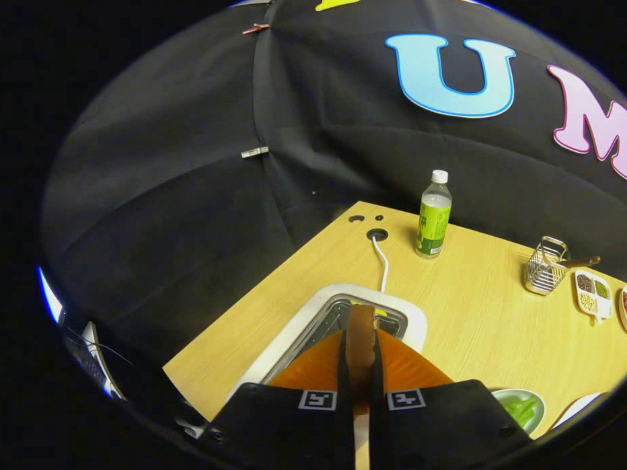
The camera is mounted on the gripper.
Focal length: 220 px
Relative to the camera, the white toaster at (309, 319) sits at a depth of 7.4 in.
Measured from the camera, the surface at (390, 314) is 6.8 in away.
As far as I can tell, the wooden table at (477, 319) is 10.9 in from the camera.
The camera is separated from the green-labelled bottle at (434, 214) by 14.4 in.
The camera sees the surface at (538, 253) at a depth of 10.8 in.
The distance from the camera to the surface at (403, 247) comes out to 19.0 in.
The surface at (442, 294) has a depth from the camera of 13.6 in.
